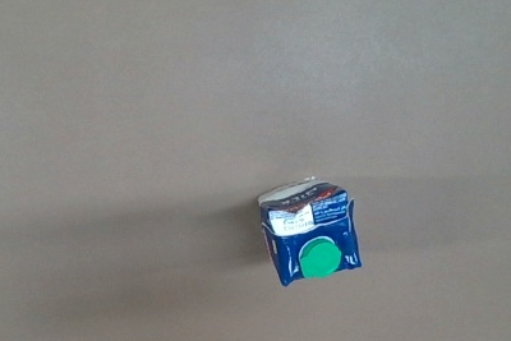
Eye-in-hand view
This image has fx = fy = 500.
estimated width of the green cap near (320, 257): 3.4 cm
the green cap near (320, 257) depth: 39.6 cm
